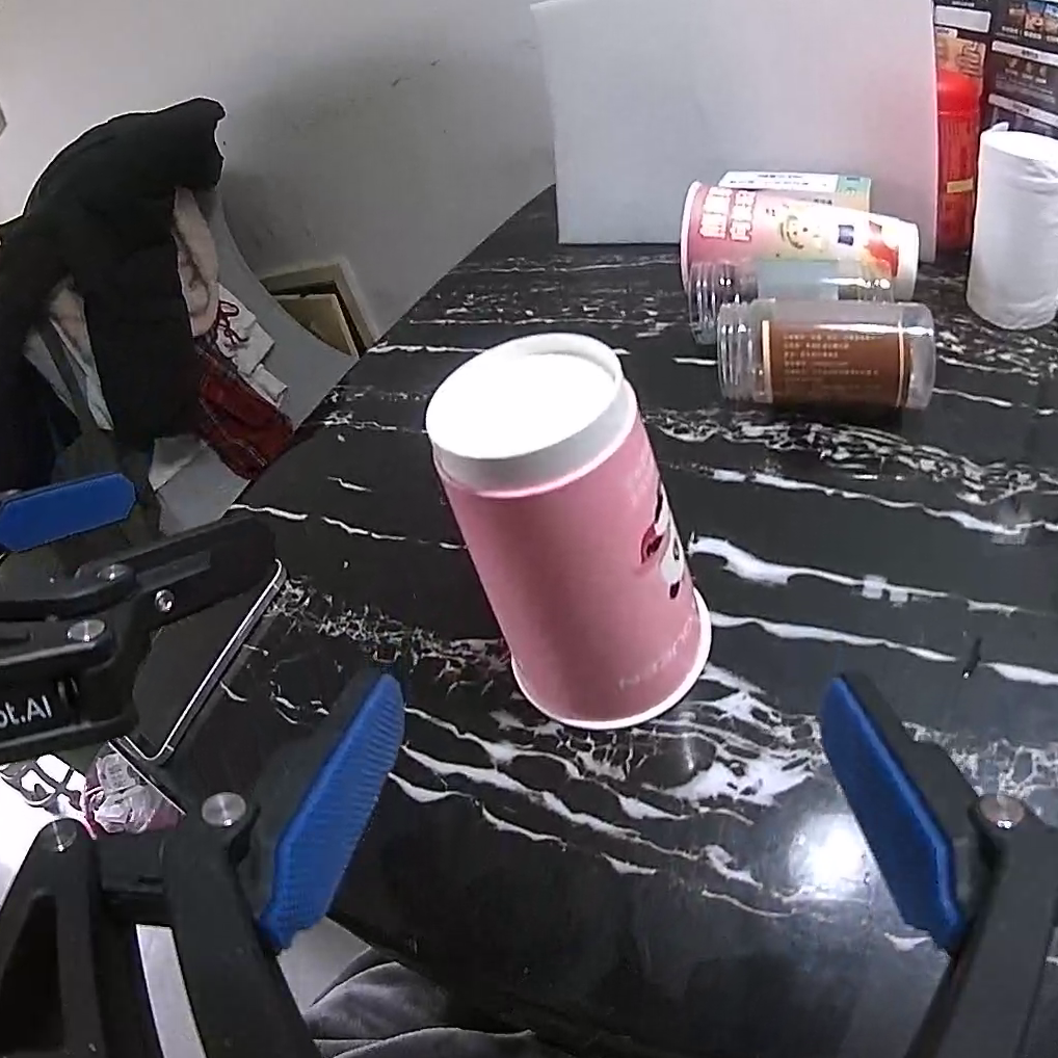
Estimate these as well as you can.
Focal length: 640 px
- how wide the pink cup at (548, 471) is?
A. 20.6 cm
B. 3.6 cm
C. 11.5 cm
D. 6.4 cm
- D.
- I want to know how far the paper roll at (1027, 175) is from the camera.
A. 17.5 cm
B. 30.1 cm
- B.
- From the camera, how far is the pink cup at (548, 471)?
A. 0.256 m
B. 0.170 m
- B.
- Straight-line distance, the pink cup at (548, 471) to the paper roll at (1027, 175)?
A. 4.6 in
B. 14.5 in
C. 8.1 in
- B.
